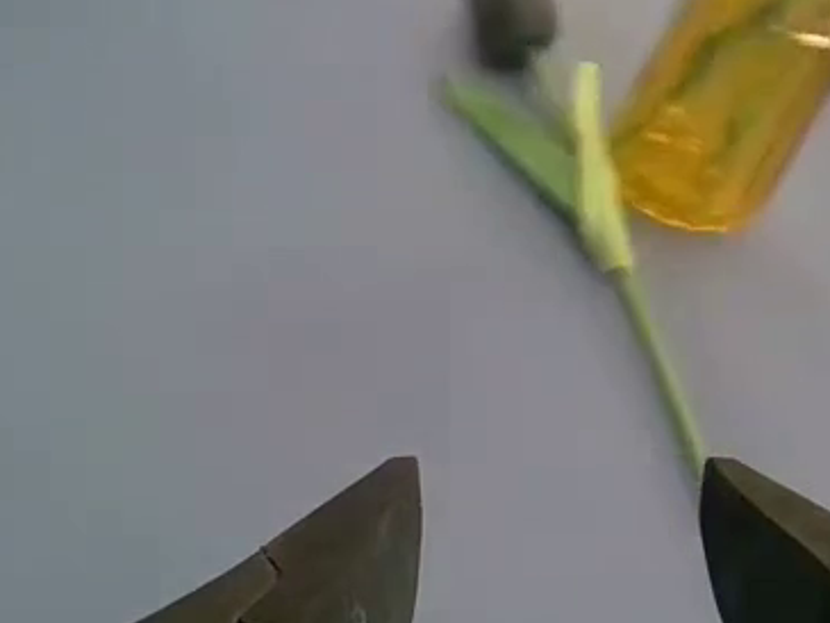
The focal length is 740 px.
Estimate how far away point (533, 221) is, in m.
0.272
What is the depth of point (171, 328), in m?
0.227
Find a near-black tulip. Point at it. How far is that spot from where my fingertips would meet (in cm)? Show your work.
Where the fingertips would meet: pixel (569, 492), depth ≈ 10.9 cm
Near-black tulip: pixel (505, 1), depth ≈ 29.0 cm
Forward = object depth - fingertip depth = 29.0 - 10.9 = 18.1 cm
Right of the fingertips ≈ -0.7 cm
Down from the fingertips ≈ -16.4 cm
Total distance = sqrt(forward^2 + right^2 + down^2) = sqrt(18.1^2 + (-0.7)^2 + (-16.4)^2) = 24.4 cm
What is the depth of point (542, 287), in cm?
25.9
